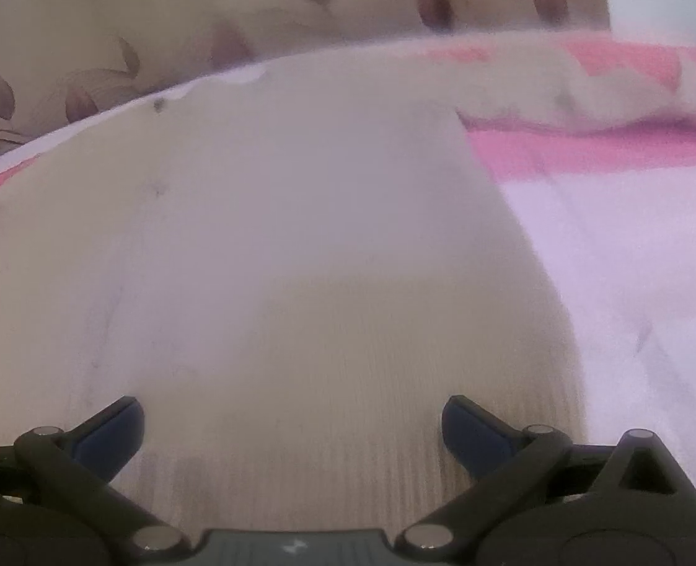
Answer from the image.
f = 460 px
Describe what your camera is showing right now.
Two dark gripper fingers are open in front of a pale beige ribbed cloth lying over pink and white fabric, with a leaf-patterned brownish surface behind.
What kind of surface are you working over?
You are over a soft, fabric-covered surface in pink and white.
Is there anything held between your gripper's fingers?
Nothing clearly held
Between the spot at pixel (657, 421) and the spot at pixel (489, 298), which is further from where the shot was taken? Answer in a sentence.
Out of the spot at pixel (489, 298) and the spot at pixel (657, 421), the one further from the camera is the spot at pixel (489, 298).
Find which of the spot at pixel (629, 315) and the spot near (608, 90) lies farther from the camera. Answer in a sentence.
Comparing the spot at pixel (629, 315) with the spot near (608, 90), the object at greater depth is the spot near (608, 90).
What's the camera depth reading for the spot at pixel (163, 385) (millimetres)? Roughly is fine. Answer in a sentence.
Relative to the camera, the spot at pixel (163, 385) sits at a depth of 182 millimeters.
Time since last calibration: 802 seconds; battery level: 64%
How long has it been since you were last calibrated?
It has been 802 seconds since the last calibration.
Am I right that the spot at pixel (294, 411) is closer to the camera than the spot at pixel (59, 182), or not? Write 1 for yes and 0 for no.
1
